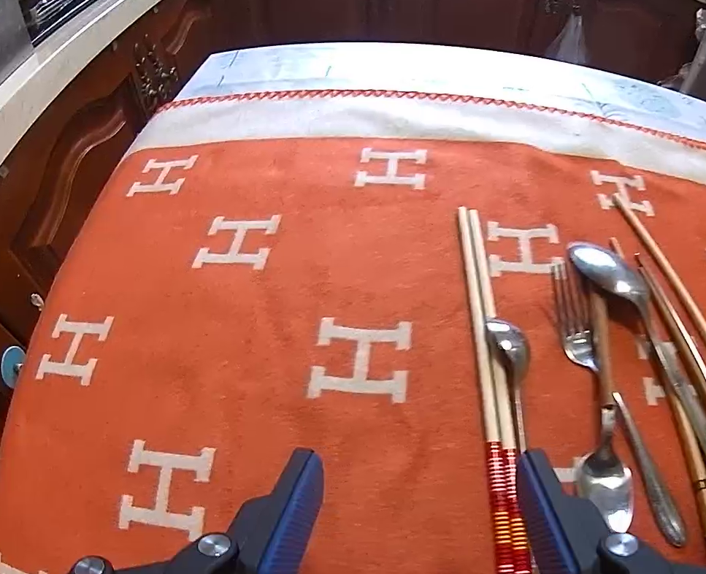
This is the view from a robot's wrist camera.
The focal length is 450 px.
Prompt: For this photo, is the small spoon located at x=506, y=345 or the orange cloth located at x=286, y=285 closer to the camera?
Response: the small spoon

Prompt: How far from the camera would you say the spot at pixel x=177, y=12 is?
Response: 59.1 centimetres

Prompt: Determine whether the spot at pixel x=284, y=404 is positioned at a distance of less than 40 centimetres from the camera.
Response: yes

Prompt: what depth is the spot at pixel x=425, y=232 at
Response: 26.8 centimetres

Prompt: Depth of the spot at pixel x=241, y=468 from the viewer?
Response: 18.8 centimetres

